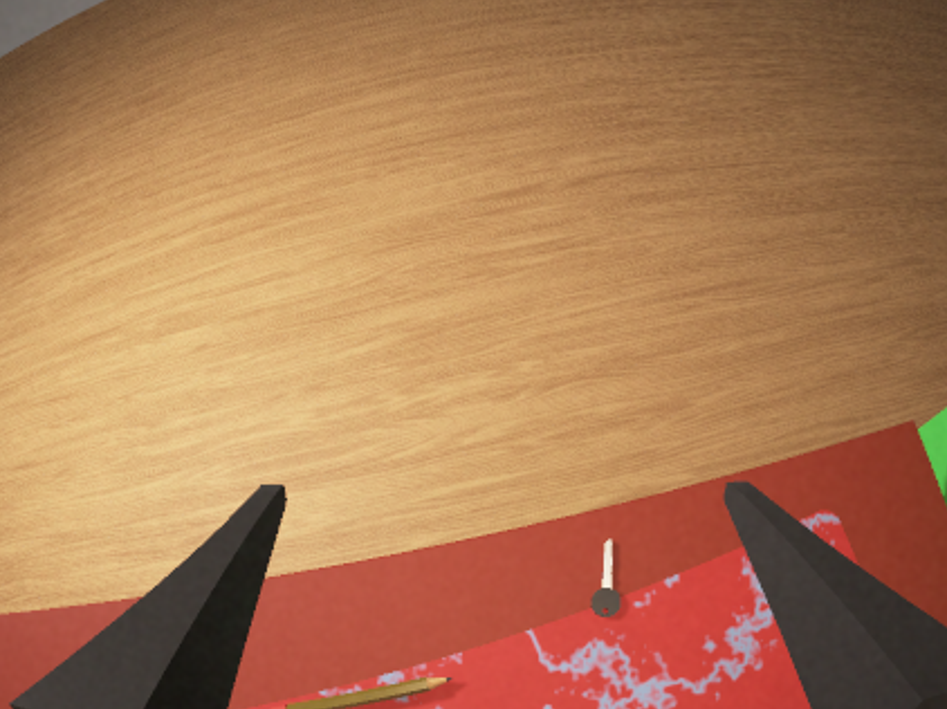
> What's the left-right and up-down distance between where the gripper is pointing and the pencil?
3.4 inches to the left and 10.1 inches down
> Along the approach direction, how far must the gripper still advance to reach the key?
7.2 inches
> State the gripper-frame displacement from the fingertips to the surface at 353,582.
3.6 inches to the left, 8.3 inches down and 8.2 inches forward
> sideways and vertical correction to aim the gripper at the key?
3.2 inches to the right and 8.0 inches down
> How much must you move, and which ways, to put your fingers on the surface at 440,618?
1.2 inches to the left, 8.7 inches down and 7.2 inches forward
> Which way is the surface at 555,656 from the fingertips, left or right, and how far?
1.8 inches to the right
